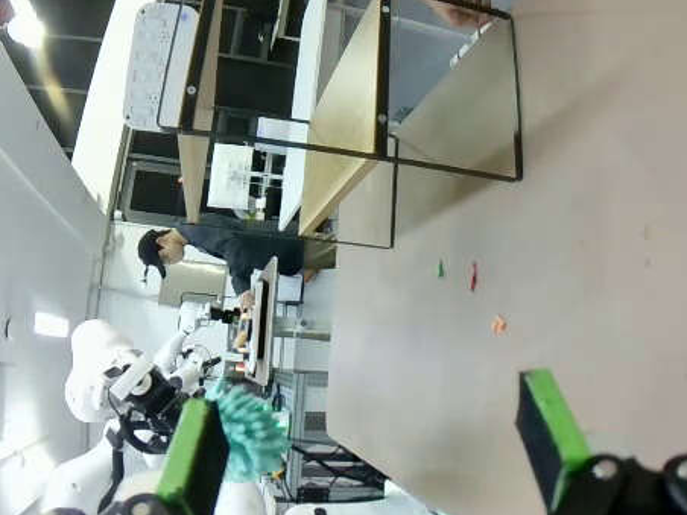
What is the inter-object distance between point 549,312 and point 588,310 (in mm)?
57

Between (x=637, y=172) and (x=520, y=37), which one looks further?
(x=520, y=37)

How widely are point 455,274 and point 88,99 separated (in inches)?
216.85

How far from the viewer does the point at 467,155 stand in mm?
671

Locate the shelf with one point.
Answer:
[362, 78]

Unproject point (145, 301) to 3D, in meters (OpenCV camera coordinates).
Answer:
(-2.051, 0.471, 5.405)

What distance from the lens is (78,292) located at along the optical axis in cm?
483.1

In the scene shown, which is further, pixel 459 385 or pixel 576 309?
pixel 459 385

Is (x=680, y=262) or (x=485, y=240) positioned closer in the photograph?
(x=680, y=262)

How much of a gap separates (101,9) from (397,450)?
591.9 centimetres

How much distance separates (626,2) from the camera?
376 mm

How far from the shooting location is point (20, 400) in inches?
138.53

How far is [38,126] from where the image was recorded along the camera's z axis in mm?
3430

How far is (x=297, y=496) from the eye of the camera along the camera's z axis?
2.342 m

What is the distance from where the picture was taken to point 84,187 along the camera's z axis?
4.818 metres

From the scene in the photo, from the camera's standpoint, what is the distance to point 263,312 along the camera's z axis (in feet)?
8.047

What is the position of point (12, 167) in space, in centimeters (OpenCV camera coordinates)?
(-220.3, -56.7, 314.3)

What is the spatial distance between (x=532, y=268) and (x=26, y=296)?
4.041 meters
